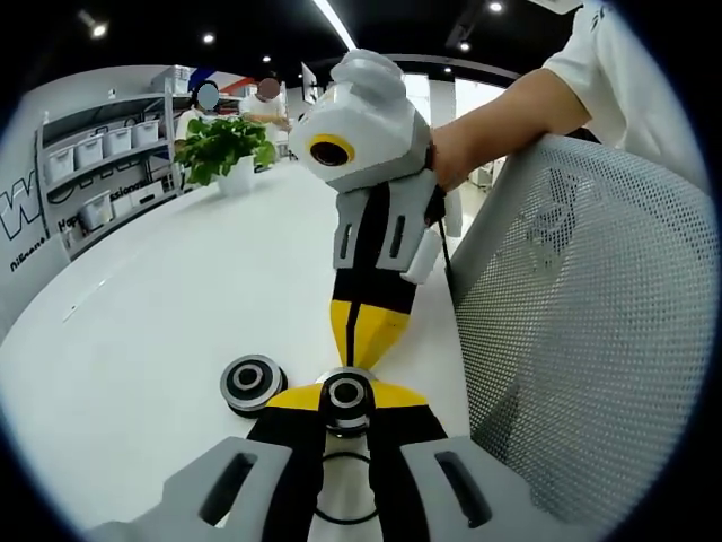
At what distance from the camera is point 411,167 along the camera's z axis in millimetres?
127

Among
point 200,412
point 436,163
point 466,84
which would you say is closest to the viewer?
point 200,412

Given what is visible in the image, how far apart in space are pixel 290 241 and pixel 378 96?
0.875 feet

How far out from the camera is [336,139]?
0.115m

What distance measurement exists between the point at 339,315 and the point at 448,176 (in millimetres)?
139

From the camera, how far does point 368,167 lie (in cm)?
13.2

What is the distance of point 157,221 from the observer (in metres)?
0.575

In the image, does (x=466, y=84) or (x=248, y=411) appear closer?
(x=248, y=411)

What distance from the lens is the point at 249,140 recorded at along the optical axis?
2.024ft

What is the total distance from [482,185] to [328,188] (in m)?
4.900

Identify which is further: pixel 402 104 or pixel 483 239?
pixel 483 239

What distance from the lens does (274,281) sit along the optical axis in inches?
9.93

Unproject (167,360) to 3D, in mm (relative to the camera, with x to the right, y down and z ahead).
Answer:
(-165, 75, 150)

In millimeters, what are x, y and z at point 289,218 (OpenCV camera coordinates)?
(-129, -109, 435)

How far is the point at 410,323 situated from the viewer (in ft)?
0.639

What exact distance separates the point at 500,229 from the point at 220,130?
0.807m

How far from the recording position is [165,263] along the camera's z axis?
30.8 centimetres

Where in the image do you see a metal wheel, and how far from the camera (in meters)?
[346,398], 0.123 meters
